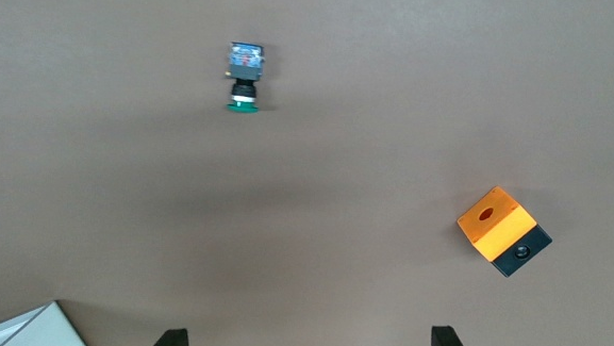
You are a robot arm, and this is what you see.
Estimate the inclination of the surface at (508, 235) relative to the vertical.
Approx. 85°
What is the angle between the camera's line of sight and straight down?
Approx. 17°
